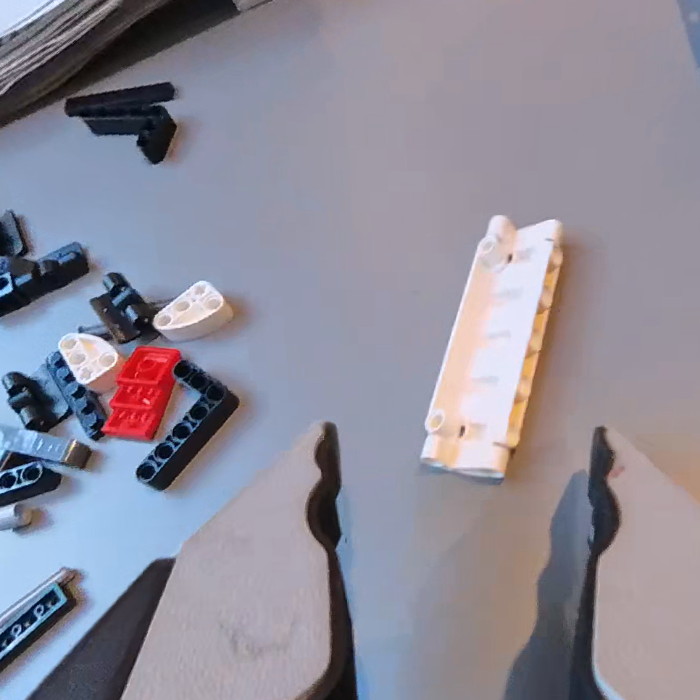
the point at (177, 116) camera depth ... 29 cm
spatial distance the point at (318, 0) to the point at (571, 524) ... 26 cm
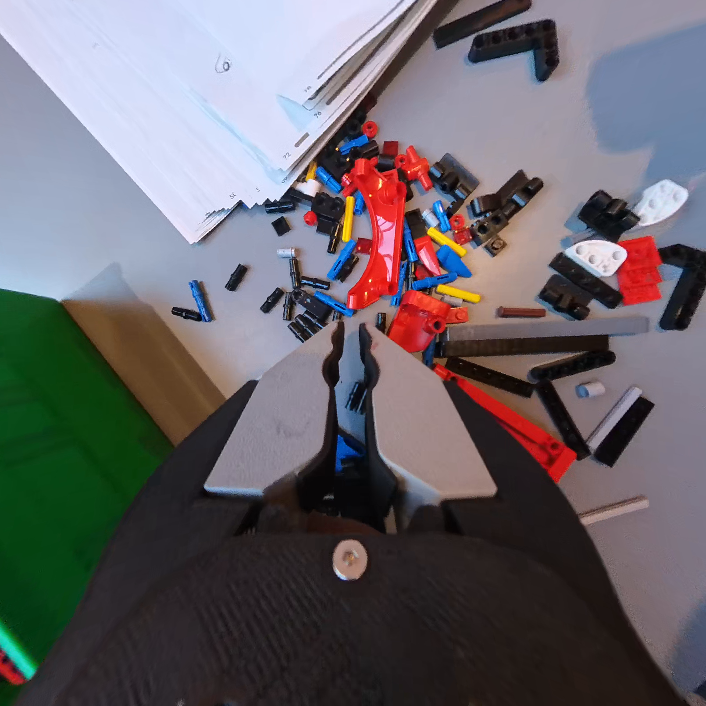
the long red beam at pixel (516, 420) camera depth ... 16 cm
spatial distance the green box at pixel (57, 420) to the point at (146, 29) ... 21 cm
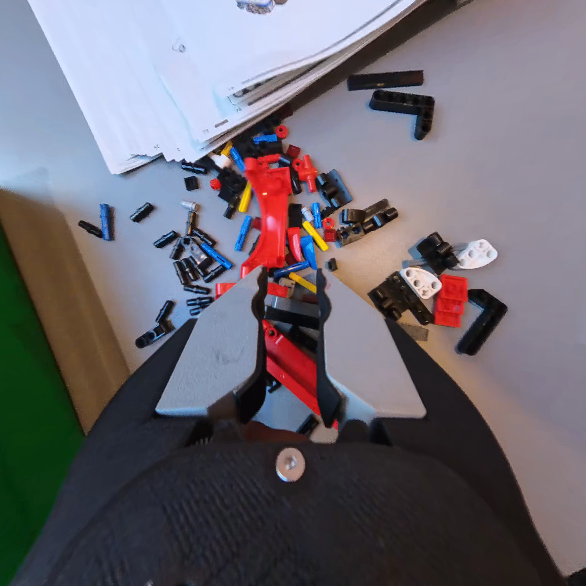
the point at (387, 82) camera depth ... 16 cm
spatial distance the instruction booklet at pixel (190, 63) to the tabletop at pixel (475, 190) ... 20 cm
